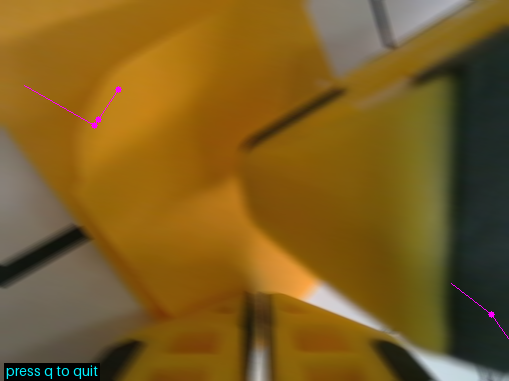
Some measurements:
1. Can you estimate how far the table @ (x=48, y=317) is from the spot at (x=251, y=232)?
about 5.5 centimetres
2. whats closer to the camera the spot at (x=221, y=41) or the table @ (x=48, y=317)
the table @ (x=48, y=317)
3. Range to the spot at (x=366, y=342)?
about 6.2 centimetres
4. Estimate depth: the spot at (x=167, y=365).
about 5.7 centimetres
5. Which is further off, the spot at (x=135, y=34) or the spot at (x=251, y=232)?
the spot at (x=251, y=232)
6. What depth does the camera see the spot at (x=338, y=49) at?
about 11.3 centimetres
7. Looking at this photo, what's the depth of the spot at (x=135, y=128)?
about 7.7 centimetres
